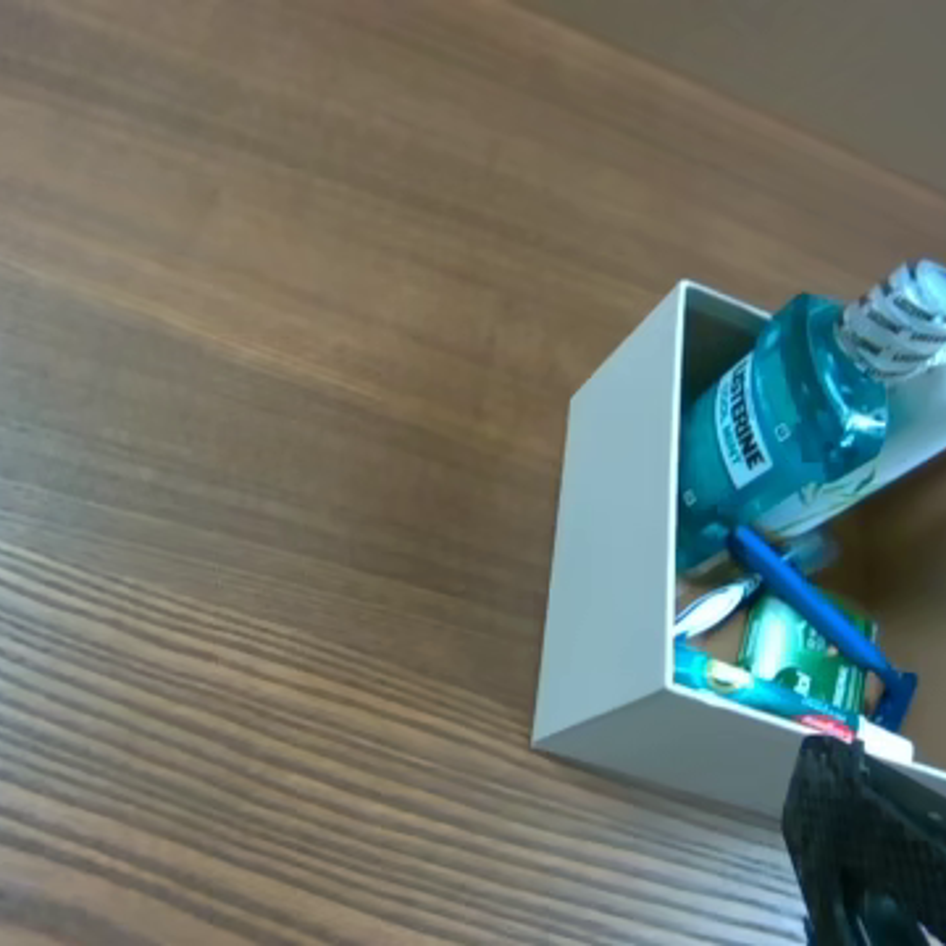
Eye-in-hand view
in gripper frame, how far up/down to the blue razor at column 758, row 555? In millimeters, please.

down by 132 mm

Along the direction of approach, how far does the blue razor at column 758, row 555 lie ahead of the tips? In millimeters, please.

~263 mm

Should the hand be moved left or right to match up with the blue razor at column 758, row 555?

right

